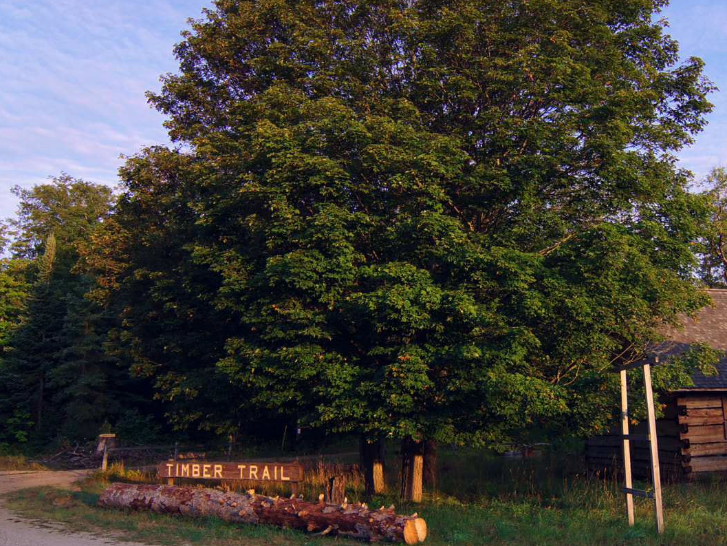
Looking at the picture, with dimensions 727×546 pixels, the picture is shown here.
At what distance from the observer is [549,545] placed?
9568 mm

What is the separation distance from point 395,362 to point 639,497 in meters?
5.34

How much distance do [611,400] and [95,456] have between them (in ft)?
73.3

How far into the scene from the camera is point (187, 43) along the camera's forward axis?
19.7 m

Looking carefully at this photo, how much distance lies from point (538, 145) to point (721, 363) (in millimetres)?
8054

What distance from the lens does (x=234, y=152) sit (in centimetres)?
1610

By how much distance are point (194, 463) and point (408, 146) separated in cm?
785

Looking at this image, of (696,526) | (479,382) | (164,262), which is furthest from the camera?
(164,262)

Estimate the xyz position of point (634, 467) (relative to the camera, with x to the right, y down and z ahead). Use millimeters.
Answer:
(7045, 5041, 17784)

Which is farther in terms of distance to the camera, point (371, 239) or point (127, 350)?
point (127, 350)

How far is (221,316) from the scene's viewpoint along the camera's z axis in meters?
16.0

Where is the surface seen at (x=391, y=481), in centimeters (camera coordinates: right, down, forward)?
(85, 583, 2009)

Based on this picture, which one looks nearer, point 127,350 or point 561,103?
point 561,103

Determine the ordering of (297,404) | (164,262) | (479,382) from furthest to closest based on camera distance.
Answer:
(164,262)
(297,404)
(479,382)

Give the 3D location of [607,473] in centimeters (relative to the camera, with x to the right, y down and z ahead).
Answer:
(641, 525, 1803)

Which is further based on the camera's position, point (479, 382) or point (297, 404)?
point (297, 404)

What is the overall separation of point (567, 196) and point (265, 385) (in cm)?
677

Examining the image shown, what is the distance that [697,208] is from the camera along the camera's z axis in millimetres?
12693

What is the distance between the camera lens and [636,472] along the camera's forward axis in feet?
58.1

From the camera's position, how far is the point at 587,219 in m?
13.8

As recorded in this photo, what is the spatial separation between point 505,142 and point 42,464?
28.3 meters

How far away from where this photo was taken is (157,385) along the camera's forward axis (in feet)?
56.0

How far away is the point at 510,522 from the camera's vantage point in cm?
1142
